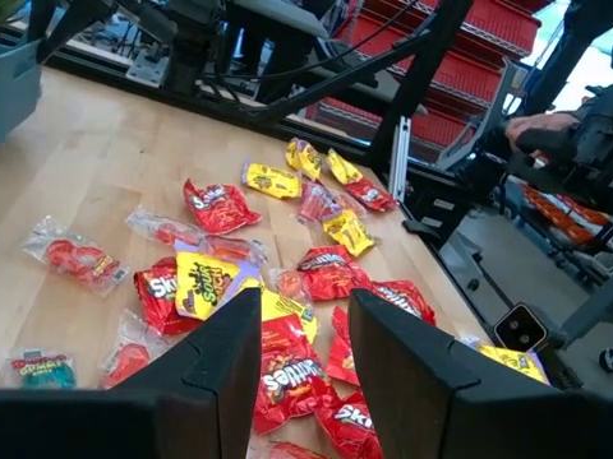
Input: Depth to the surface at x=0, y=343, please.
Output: 220 millimetres.
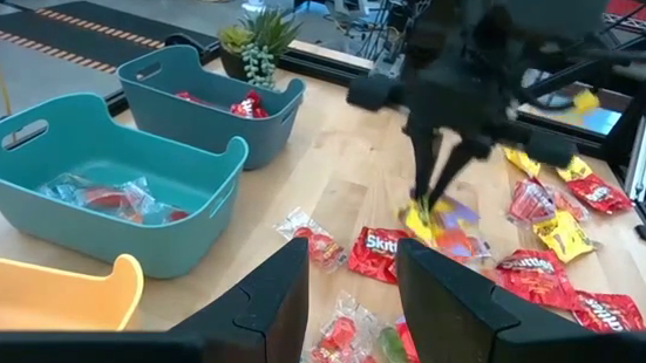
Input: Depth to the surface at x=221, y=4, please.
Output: 4090 millimetres.
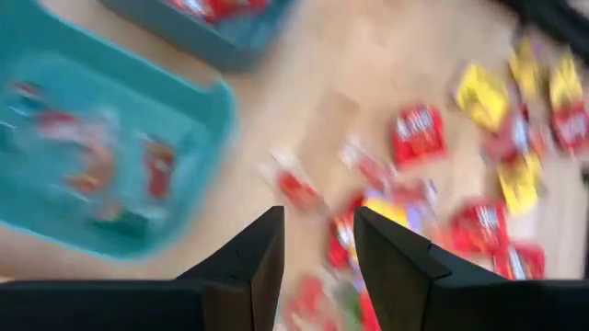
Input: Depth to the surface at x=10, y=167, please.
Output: 232 millimetres.
